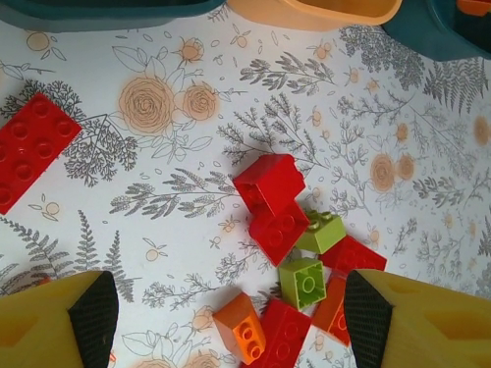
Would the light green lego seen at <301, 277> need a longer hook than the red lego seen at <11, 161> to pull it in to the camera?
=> Yes
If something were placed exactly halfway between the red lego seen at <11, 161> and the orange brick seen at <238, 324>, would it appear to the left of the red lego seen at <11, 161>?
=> No
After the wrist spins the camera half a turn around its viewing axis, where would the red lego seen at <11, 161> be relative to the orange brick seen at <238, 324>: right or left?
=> Right
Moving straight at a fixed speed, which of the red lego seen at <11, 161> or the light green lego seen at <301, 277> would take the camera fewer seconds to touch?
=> The red lego
